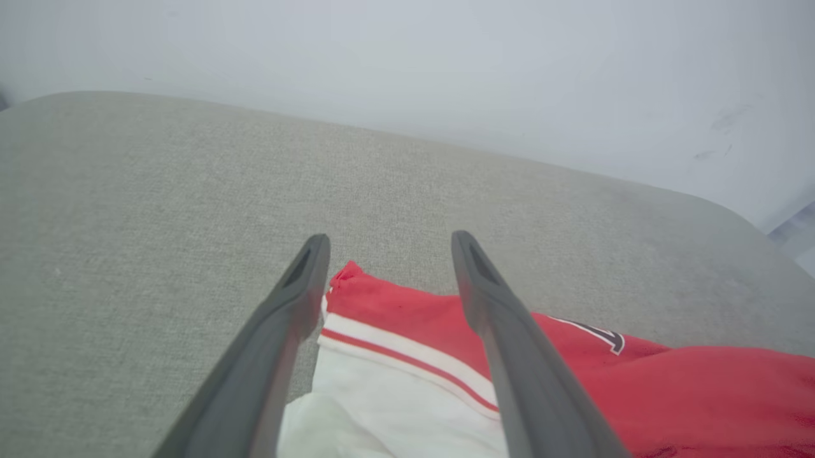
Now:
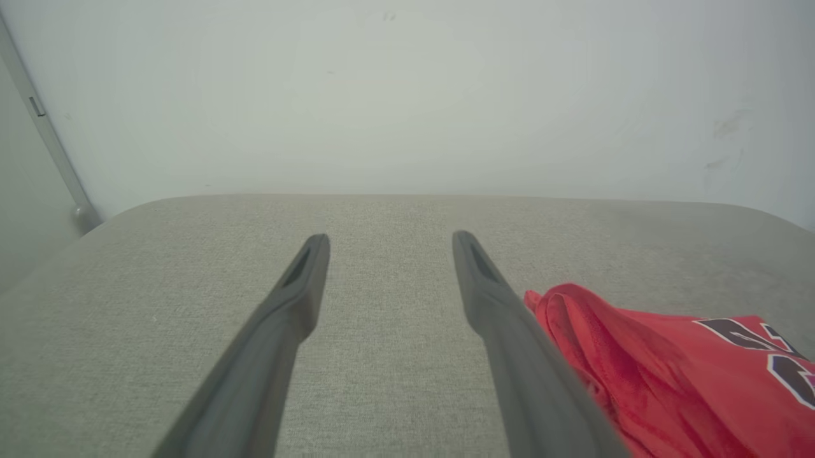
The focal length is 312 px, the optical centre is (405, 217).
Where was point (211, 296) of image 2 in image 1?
[140, 245]
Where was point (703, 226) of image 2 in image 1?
[692, 224]
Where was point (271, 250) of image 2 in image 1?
[226, 188]
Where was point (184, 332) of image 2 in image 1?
[101, 296]
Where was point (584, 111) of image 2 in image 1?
[602, 73]
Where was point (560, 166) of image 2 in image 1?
[559, 130]
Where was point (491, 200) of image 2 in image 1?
[491, 159]
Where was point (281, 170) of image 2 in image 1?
[242, 76]
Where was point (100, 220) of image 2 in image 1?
[6, 105]
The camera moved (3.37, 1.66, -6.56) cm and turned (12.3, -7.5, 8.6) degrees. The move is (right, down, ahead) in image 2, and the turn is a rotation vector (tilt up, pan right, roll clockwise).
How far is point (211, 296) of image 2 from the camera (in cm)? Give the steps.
Match in image 1: (140, 245)
Lens distortion: too large to triangulate
Depth by eye ≈ 28.0 cm
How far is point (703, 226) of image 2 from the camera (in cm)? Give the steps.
Match in image 1: (692, 224)
Lens distortion: too large to triangulate
Depth by eye ≈ 42.8 cm
